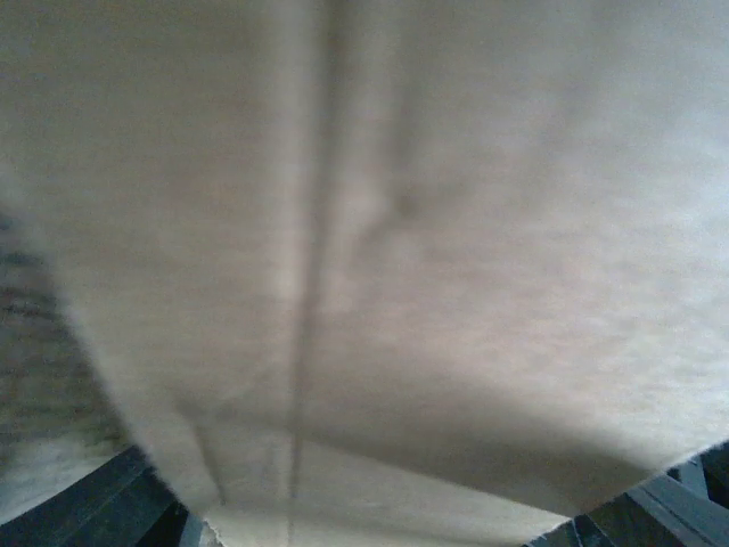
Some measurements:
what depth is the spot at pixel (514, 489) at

6.5 cm.

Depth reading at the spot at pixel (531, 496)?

6.5 cm.

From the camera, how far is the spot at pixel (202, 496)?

7.6 cm.

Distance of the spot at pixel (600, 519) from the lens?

6.5 cm.

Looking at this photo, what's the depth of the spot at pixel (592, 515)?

6.7 cm.

